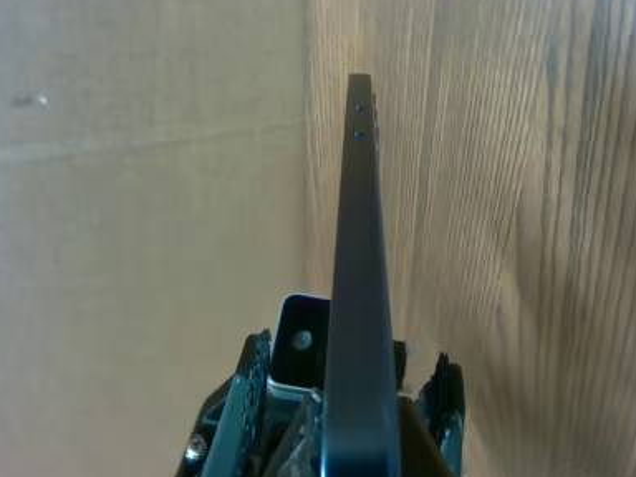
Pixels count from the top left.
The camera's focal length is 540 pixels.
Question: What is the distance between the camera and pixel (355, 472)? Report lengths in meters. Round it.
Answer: about 0.06 m

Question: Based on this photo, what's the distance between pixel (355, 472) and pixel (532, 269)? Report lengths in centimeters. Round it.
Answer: about 32 cm

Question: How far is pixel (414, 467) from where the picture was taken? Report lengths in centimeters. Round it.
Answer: about 7 cm

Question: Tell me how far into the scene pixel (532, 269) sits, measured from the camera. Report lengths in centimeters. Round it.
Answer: about 35 cm

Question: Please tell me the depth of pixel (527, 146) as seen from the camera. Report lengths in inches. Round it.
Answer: about 13 in

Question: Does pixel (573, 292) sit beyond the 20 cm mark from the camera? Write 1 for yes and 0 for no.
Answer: 1

